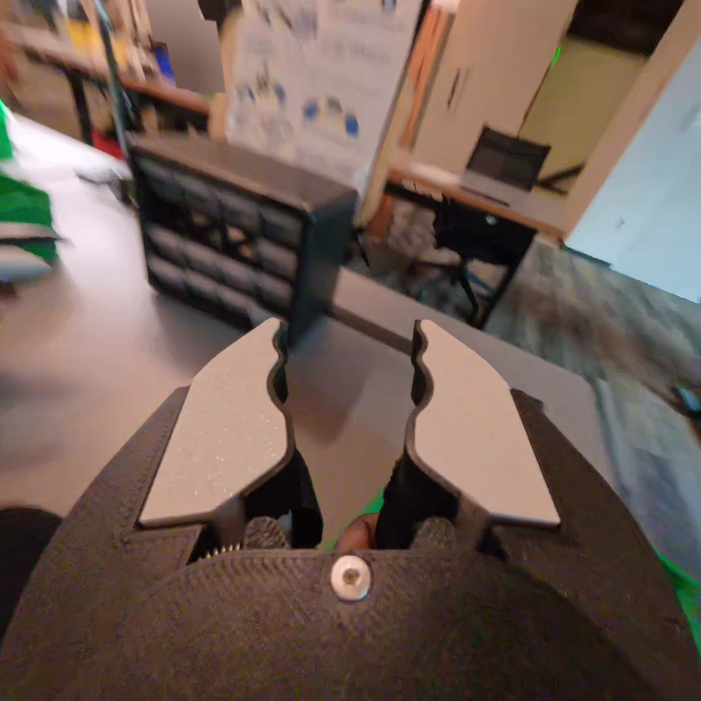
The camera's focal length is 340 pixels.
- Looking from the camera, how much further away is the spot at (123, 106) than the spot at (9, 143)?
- Approx. 13.1 cm.
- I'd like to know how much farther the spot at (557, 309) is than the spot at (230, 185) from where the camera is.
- Approx. 228.7 cm.
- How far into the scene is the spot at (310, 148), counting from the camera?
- Approx. 54.4 cm.
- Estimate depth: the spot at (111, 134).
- Approx. 242.5 cm.
